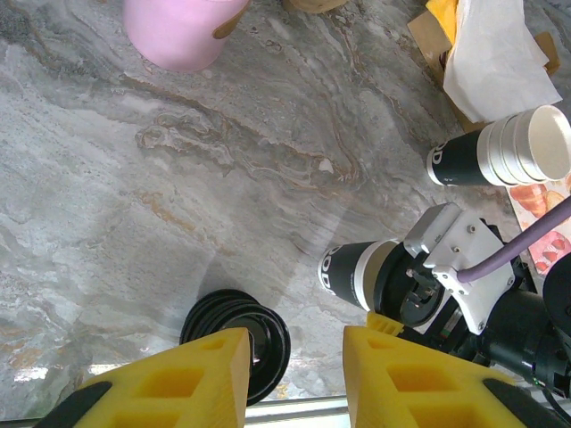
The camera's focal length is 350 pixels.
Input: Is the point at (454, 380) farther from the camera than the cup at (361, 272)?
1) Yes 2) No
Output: 2
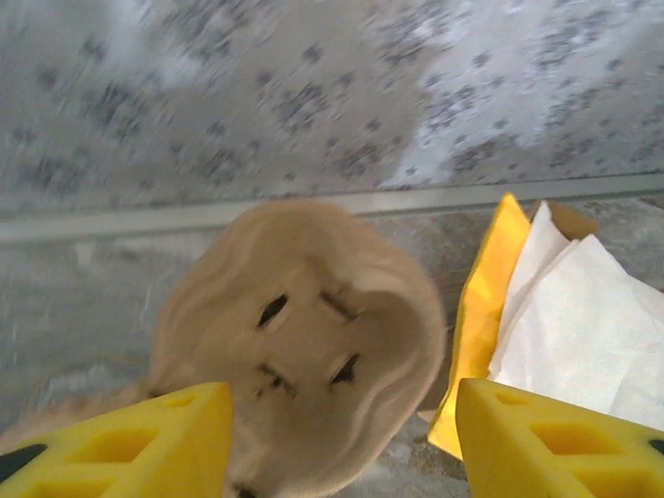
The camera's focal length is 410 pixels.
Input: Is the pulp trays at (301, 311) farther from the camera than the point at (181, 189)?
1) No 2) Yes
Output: 1
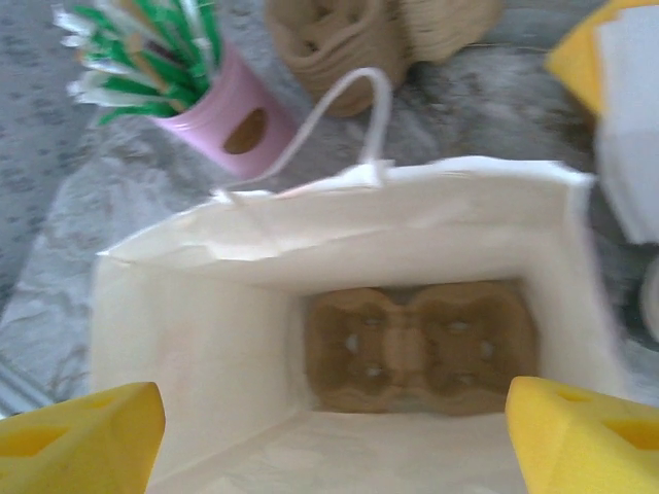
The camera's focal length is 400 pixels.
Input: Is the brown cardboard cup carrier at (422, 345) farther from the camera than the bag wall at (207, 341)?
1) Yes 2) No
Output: 1
